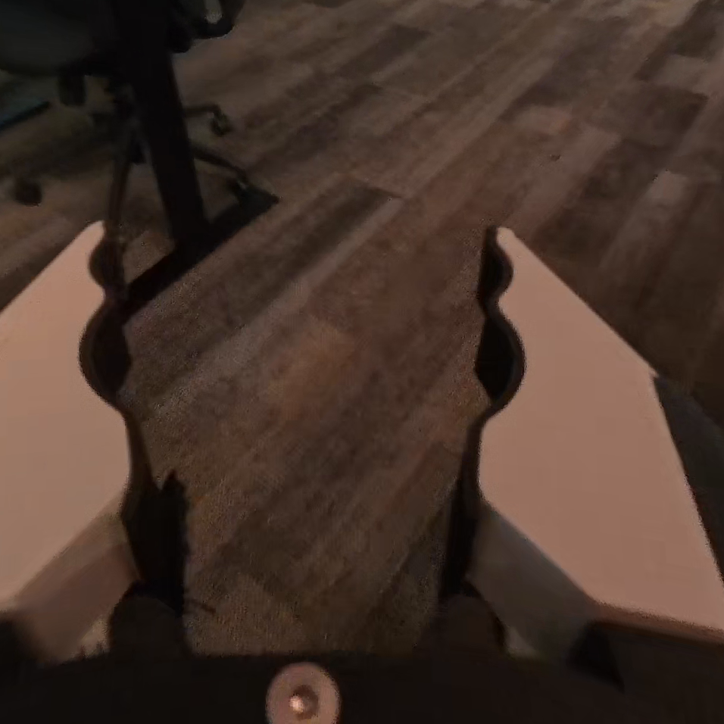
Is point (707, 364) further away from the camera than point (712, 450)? yep
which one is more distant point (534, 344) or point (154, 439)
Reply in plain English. Given point (534, 344) and point (154, 439), the farther one from the lens is point (154, 439).
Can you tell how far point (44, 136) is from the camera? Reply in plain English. In this image, the depth of point (44, 136) is roughly 184.5 centimetres.
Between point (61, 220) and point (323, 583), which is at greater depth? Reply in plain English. Of point (61, 220) and point (323, 583), the one farther from the camera is point (61, 220).
